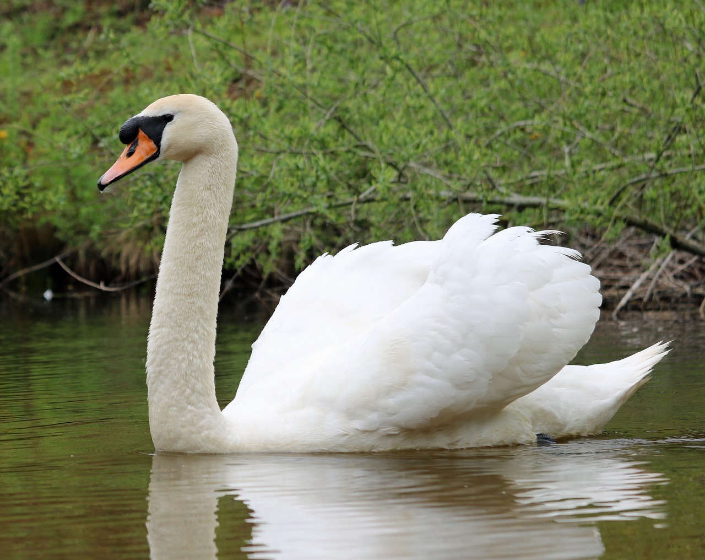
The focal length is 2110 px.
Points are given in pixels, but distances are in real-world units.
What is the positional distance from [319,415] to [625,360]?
7.90ft

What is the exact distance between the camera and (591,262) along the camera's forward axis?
22391 mm

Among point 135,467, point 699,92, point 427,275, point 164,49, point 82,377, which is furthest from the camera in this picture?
point 164,49

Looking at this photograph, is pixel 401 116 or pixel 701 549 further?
pixel 401 116

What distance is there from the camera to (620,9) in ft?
62.3

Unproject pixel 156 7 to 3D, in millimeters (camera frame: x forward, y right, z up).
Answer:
(17281, -1600, 2226)

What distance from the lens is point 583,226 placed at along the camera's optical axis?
882 inches

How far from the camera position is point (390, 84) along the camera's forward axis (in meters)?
17.5

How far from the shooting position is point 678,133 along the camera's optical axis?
17281 mm

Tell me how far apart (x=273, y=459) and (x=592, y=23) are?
9559mm

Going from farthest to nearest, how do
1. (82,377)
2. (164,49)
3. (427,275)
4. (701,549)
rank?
(164,49)
(82,377)
(427,275)
(701,549)

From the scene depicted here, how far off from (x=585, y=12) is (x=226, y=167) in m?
10.1

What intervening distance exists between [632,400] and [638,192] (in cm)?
559

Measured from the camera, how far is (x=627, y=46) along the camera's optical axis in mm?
17781

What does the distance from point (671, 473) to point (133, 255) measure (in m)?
20.9

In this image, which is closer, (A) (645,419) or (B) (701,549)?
(B) (701,549)

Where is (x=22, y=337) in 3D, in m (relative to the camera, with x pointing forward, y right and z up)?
(19.33, -3.01, -0.53)

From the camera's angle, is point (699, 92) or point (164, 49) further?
point (164, 49)

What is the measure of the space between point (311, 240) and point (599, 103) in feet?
8.95

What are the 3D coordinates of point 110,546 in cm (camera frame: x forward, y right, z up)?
(660, -76, -83)

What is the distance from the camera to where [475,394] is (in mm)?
9250

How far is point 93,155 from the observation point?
67.0 feet

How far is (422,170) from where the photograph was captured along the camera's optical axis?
17297 mm
